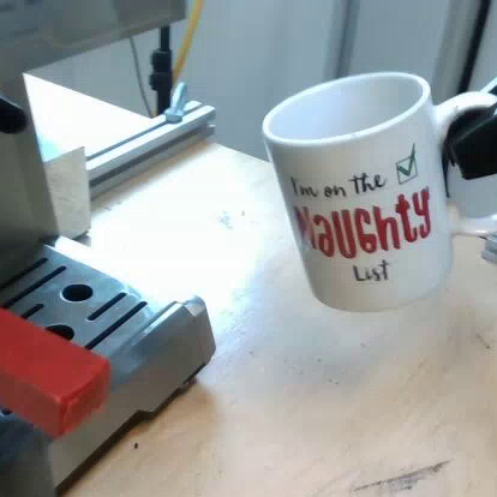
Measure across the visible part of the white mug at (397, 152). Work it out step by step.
Real size: about 11.0 cm
Opposite edges: (372, 73), (439, 283)
Size in pixels = sqrt((439 - 372)^2 + (283 - 73)^2) = 220 px
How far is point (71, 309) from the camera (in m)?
0.44
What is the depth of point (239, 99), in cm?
152.6
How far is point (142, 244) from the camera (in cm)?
60.9
